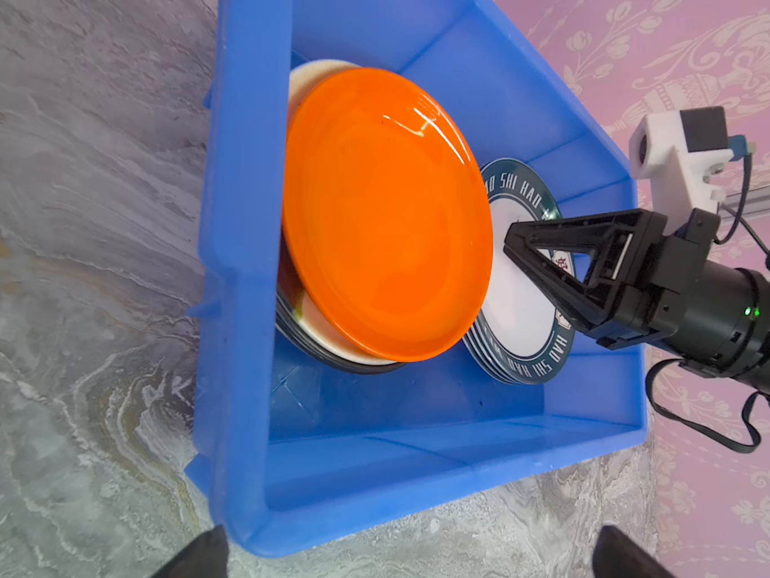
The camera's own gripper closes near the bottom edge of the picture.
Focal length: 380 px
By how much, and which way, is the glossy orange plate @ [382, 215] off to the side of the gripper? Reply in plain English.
I need to move sideways to line up with the glossy orange plate @ [382, 215], and the move is 1.3 centimeters left.
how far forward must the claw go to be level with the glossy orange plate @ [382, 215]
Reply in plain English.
In the gripper's forward direction, the gap from the tips to the glossy orange plate @ [382, 215] measures 16.0 centimeters.
